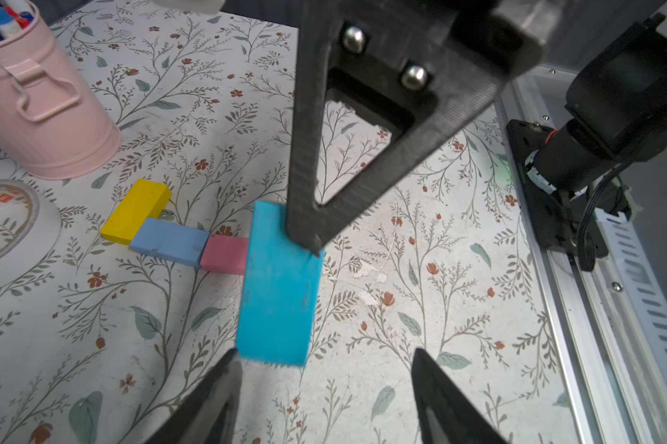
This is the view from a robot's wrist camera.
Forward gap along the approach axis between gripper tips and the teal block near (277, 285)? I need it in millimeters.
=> 14mm
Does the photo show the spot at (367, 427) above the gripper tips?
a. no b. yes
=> a
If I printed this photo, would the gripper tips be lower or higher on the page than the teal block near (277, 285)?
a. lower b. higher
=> a
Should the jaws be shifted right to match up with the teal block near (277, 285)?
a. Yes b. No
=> b
